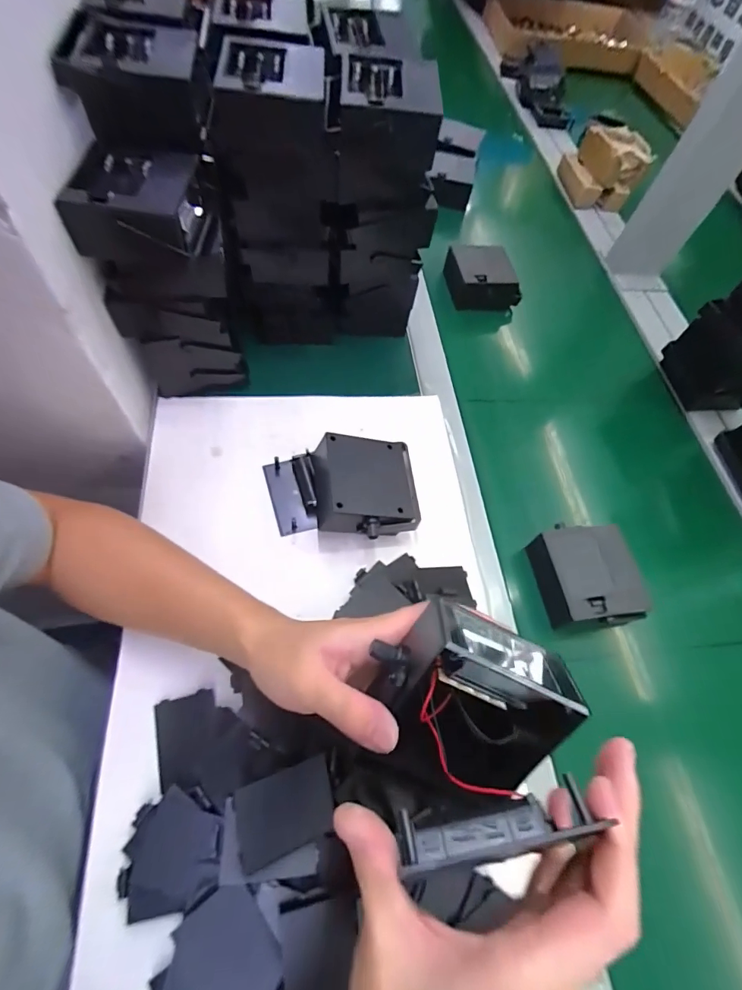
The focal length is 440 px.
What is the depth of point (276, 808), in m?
0.279
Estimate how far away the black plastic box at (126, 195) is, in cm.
33.9
